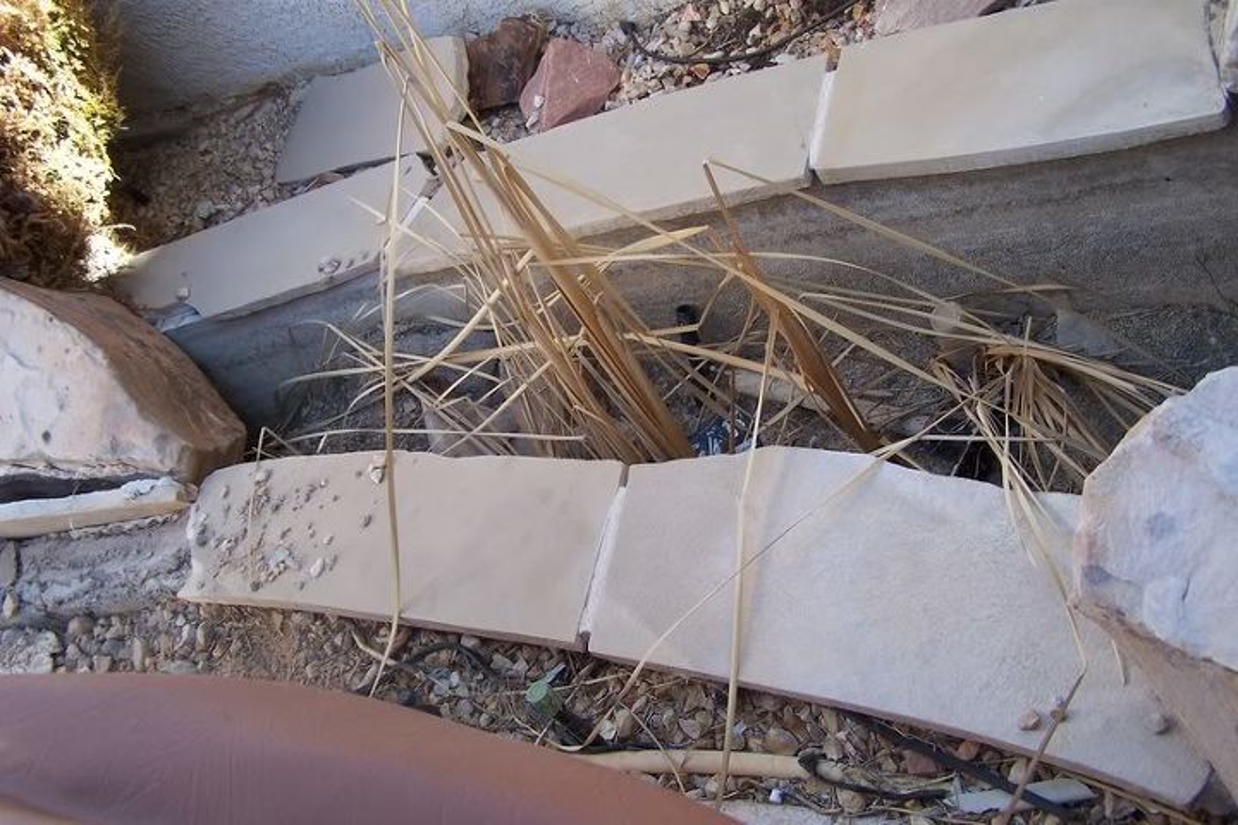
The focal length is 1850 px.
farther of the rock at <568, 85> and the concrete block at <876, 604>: The rock.
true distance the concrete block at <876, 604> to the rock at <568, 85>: 0.74 metres.
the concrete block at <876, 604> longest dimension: 0.45 metres.
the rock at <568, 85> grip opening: 0.10 metres.
